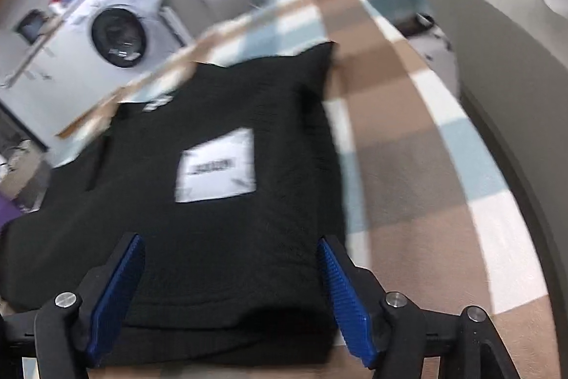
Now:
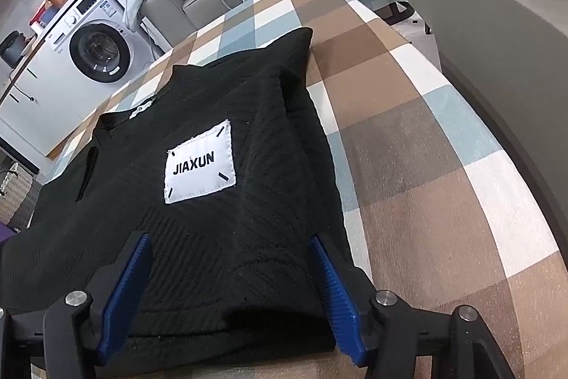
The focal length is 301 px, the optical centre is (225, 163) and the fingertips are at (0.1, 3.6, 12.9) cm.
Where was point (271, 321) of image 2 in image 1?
[271, 327]
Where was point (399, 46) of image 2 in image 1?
[420, 71]
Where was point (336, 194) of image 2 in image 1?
[346, 215]
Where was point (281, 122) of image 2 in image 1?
[299, 137]
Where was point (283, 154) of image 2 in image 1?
[298, 169]
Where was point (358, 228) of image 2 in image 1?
[363, 250]
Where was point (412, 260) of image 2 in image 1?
[411, 286]
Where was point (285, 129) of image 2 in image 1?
[304, 144]
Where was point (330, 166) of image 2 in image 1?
[343, 185]
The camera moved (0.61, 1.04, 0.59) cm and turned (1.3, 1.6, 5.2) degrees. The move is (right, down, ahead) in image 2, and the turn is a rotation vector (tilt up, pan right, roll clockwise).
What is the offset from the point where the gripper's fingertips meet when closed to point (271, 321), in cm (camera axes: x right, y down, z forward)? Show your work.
In image 1: (271, 327)
Lens distortion: too large to triangulate
Depth: about 13.7 cm
Right of the camera: about 2.3 cm
Down from the camera: about 8.0 cm
From the fingertips = (right, down, depth) - fingertips = (2.3, 8.0, 13.7) - (0.1, 3.6, 12.9) = (2.2, 4.4, 0.8) cm
Would closing now pinch that exact spot? no
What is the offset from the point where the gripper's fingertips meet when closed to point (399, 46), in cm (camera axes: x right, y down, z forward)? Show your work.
In image 1: (420, 71)
Lens distortion: large, but it has little effect on this depth
With the camera's turn undone = (420, 71) rotated by (-1.3, -1.6, -5.2) degrees = (398, 63)
Disparity in y = 63 - 46 = 17 px
Pixels from centre = 63 - 163 = -100 px
Depth = (focal length * move down - pixels from centre * move ahead) / disparity = (301 * 1.04 - (-100) * 0.59) / 17 = (313.04 - (-59)) / 17 = 372.04 / 17 = 21.9 cm
Right of the camera: about 15.3 cm
Down from the camera: about -10.3 cm
From the fingertips = (right, down, depth) - fingertips = (15.3, -10.3, 21.9) - (0.1, 3.6, 12.9) = (15.2, -13.9, 9.0) cm
Would closing now pinch that exact spot? no
